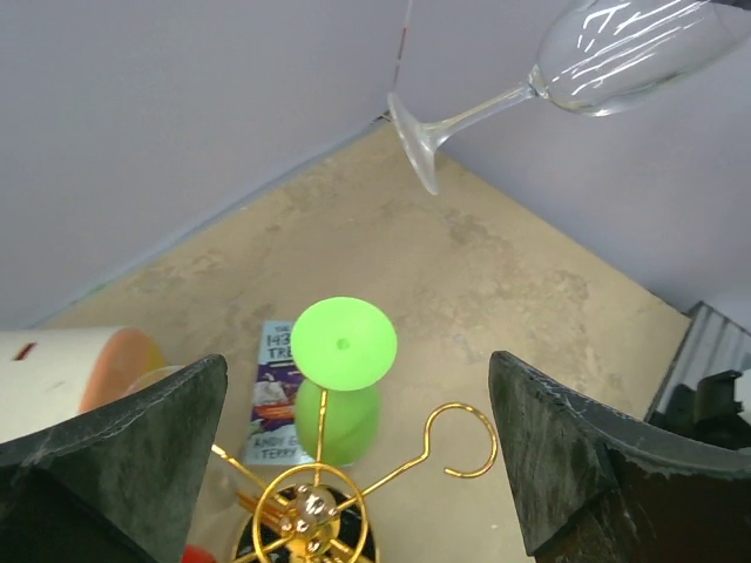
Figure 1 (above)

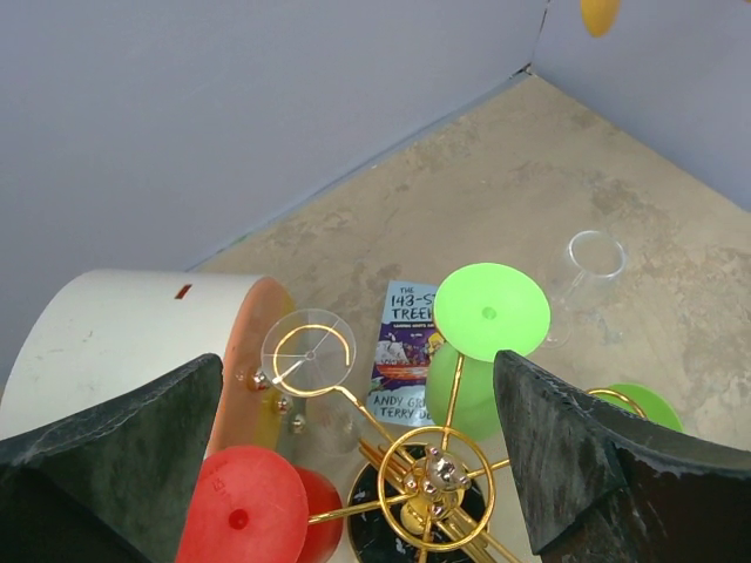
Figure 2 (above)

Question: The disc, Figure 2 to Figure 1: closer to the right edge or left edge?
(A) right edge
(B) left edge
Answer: (B) left edge

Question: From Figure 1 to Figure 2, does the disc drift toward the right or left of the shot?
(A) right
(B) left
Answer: (A) right

